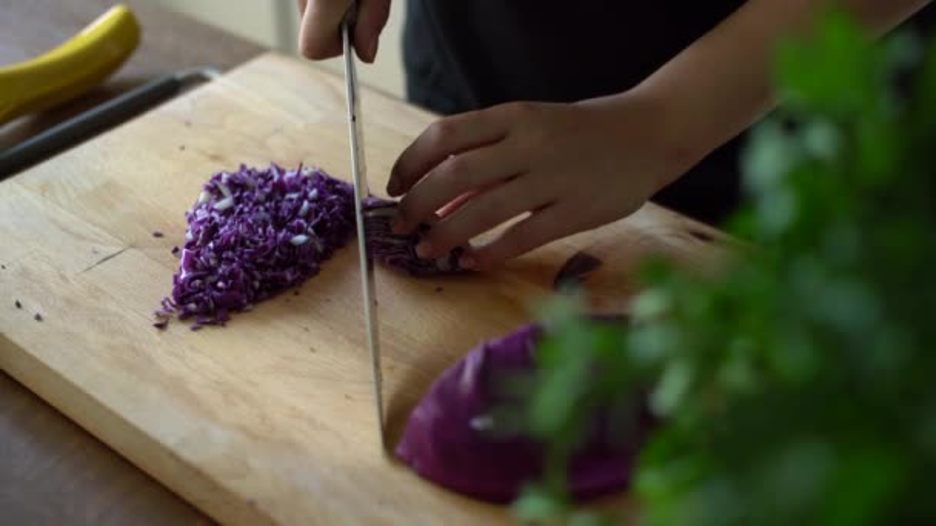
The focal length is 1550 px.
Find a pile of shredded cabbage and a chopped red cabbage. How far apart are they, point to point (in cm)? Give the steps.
Pile of shredded cabbage: pixel (256, 239), depth ≈ 78.4 cm
Chopped red cabbage: pixel (494, 456), depth ≈ 66.7 cm
Difference across the image ≈ 15.2 cm
Depth difference = 78.4 - 66.7 = 11.7 cm
Total distance = √(difference across the image² + depth difference²) = √(15.2² + 11.7²) = 19.2 cm
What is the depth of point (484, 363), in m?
0.686
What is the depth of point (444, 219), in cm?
76.3
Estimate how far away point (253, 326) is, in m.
0.759
